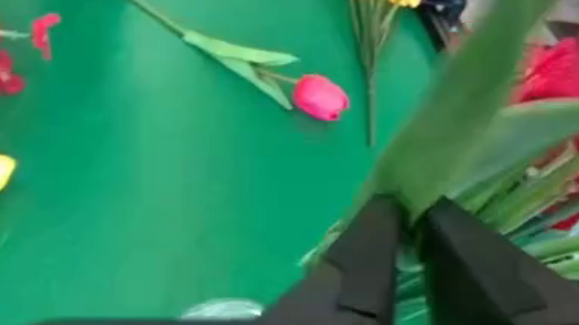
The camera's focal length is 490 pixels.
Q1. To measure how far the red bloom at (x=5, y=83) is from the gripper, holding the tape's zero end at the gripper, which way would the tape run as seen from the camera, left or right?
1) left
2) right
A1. 1) left

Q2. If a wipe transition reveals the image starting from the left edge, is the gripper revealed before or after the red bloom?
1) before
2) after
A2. 2) after

